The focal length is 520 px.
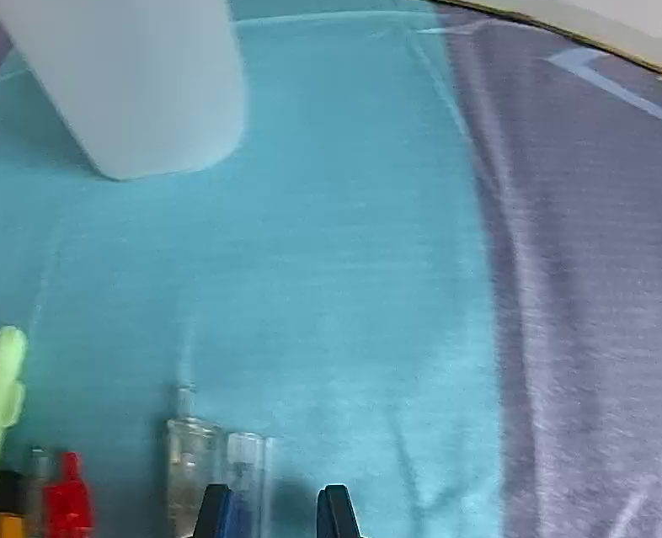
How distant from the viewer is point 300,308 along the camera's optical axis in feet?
0.502

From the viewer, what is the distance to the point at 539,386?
136 millimetres

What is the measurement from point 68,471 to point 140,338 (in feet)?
0.153

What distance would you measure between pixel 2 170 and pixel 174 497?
17.2cm

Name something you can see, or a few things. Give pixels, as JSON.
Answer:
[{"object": "clear pen", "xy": [244, 475]}]

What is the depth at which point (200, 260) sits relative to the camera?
0.540 feet

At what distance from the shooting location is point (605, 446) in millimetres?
125

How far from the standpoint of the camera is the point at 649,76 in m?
0.211

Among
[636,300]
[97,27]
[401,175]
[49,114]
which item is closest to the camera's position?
[97,27]

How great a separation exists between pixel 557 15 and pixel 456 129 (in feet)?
0.343

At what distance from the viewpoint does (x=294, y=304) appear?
154 millimetres

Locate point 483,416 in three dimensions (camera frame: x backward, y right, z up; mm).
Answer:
(-132, 42, -38)

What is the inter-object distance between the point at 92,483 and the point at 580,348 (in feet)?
0.487

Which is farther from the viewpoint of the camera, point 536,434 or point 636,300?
point 636,300

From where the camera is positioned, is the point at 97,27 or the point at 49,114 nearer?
the point at 97,27

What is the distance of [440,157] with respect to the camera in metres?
0.182

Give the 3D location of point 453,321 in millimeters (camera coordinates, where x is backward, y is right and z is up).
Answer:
(-148, 36, -14)

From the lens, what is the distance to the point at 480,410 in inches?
5.25
